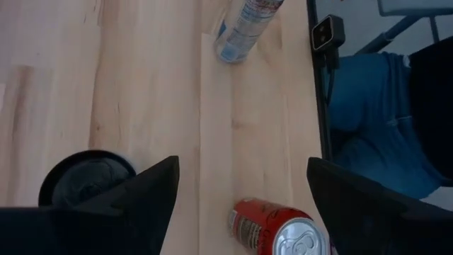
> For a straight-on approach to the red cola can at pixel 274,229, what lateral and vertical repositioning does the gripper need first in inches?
right: 1.2, down: 3.8
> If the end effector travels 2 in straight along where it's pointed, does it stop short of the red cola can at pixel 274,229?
Yes.
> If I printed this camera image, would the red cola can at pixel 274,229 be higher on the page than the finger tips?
No.
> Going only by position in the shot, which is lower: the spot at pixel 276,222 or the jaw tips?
The spot at pixel 276,222.
